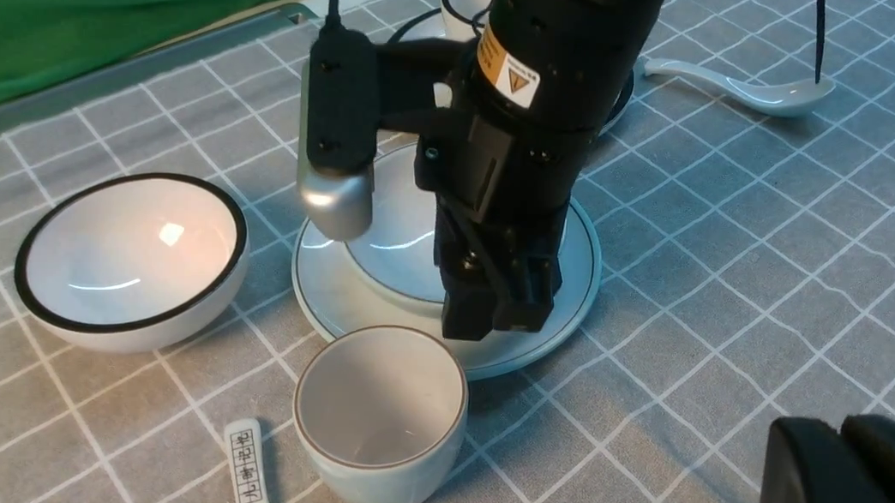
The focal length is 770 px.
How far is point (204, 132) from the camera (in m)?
0.540
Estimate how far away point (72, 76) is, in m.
0.568
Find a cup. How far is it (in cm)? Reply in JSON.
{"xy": [380, 390], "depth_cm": 35.9}
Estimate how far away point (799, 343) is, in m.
0.452
